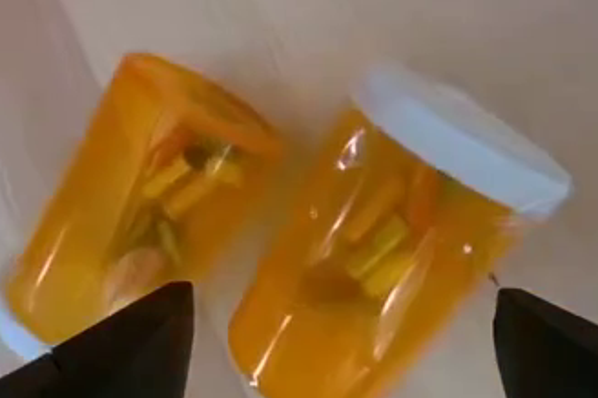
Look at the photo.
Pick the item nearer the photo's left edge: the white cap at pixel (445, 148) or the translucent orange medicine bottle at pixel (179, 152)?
The translucent orange medicine bottle
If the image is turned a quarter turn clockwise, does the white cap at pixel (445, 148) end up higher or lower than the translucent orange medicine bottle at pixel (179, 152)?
Lower
